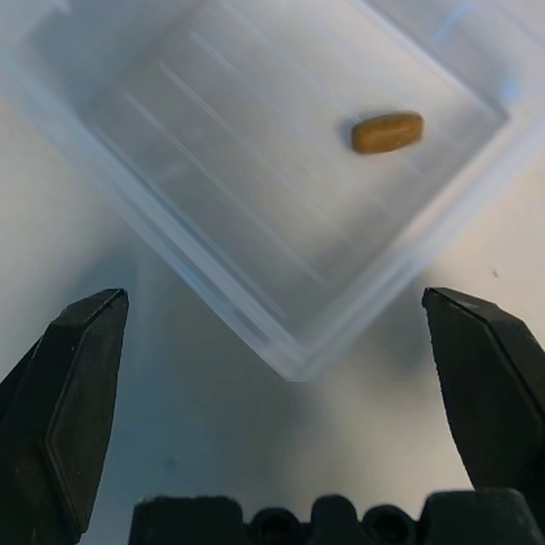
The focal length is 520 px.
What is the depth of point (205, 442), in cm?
13.3
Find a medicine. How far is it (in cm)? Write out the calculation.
Pixel: (390, 132)
Endpoints: (346, 140), (424, 125)
Apparent size = √((424 − 346)² + (140 − 125)²) = 79 px
Actual size ≈ 2.2 cm
Distance = focal length × actual size ÷ apparent size = 520 × 2.2 ÷ 79 = 14.5 cm
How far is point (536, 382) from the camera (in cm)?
8.3
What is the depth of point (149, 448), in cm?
13.4
